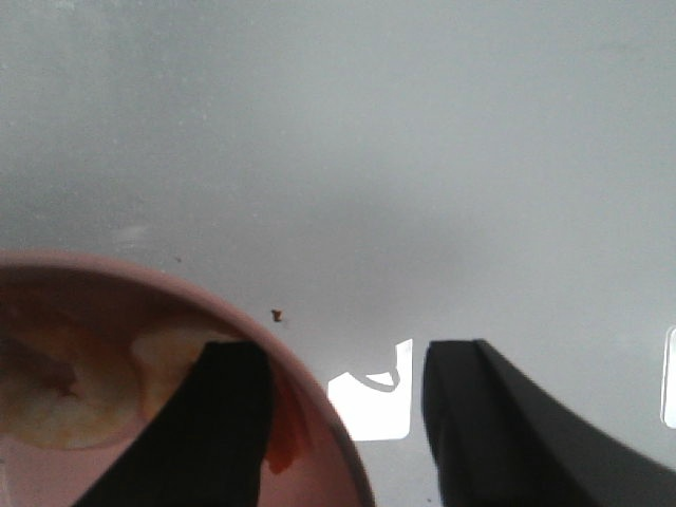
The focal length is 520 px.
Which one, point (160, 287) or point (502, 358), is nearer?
point (502, 358)

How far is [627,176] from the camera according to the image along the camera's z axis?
0.179 meters

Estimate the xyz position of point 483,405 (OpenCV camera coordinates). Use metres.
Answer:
(0.025, 0.028, 0.089)

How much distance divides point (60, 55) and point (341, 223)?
0.095m

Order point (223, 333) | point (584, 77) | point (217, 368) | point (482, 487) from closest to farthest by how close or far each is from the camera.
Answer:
point (482, 487) < point (217, 368) < point (223, 333) < point (584, 77)

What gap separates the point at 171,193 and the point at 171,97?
28mm

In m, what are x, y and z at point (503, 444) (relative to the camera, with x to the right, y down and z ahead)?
(0.026, 0.031, 0.081)

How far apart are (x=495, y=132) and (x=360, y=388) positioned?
0.309 ft

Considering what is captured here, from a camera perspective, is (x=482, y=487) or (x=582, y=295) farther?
(x=582, y=295)

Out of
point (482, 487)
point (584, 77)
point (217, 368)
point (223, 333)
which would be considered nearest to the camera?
point (482, 487)

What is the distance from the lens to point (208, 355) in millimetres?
101

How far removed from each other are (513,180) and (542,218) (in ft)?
0.054

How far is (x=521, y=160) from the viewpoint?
0.173 m

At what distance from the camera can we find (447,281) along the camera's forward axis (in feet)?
0.563

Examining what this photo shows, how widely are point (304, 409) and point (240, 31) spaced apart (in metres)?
0.118

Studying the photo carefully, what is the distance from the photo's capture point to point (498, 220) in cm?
17.3

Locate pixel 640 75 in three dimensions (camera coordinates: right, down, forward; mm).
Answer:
(103, -56, 177)

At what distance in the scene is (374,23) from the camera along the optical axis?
0.163 metres

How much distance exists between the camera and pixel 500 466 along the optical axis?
0.252ft

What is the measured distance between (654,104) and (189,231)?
0.525 feet

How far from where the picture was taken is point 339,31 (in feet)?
0.530

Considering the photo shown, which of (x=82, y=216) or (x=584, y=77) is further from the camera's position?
(x=584, y=77)

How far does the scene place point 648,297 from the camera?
0.600ft
